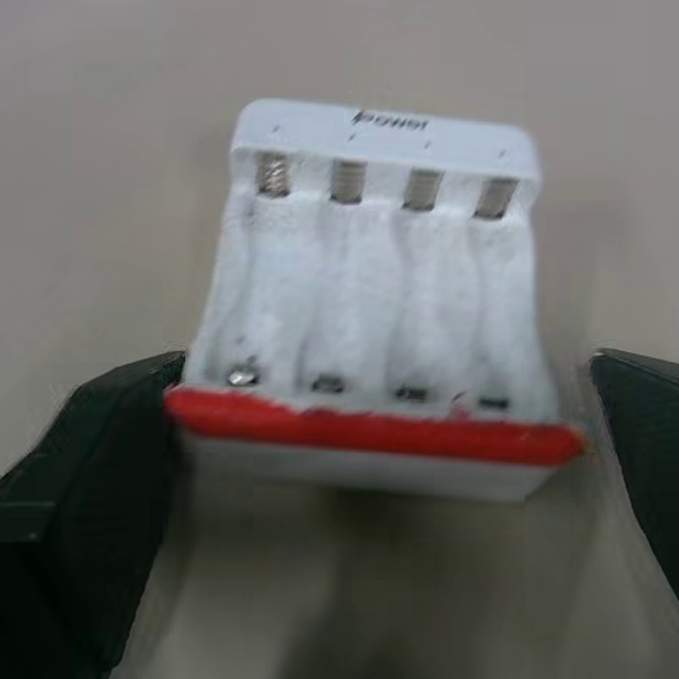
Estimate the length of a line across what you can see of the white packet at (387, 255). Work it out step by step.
True span ≈ 6.6 cm
Edge pixels: (367, 488), (401, 112)
Span in the image = sqrt((401 - 367)^2 + (488 - 112)^2) = 378 px
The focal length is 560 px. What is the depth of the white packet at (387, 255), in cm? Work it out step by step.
Distance from the camera = focal length * true span / span in the image = 560 * 6.6 / 378 = 9.8 cm
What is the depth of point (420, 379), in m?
0.084
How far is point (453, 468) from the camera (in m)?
0.081
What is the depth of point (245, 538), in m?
0.090
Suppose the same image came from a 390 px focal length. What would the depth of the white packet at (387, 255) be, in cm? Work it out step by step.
Distance from the camera = focal length * true span / span in the image = 390 * 6.6 / 378 = 6.8 cm
